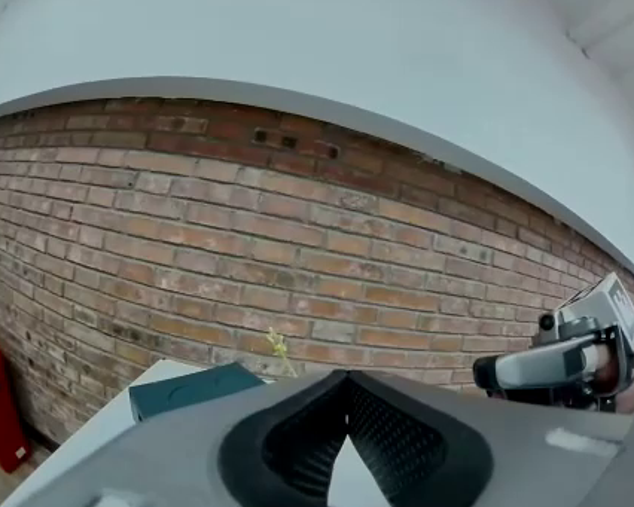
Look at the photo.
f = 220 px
The point at (x=481, y=106) and the point at (x=482, y=338): which is further from the camera?
the point at (x=482, y=338)
how far apart the point at (x=354, y=345) and the point at (x=481, y=106)
Use inches.
29.3 in
depth of the point at (x=170, y=130)
Use inches.
21.1 in
Along the viewing direction, how far away is the point at (x=424, y=271) in inches?
23.2 in
Please tell me the depth of the point at (x=354, y=345) as seen from the camera. Use inches.
22.4 in
Distance from the point at (x=482, y=338) to the point at (x=424, y=271) in inches?
13.5 in
Is the point at (x=310, y=76) more in the foreground than the point at (x=351, y=127)? Answer yes or no.
yes
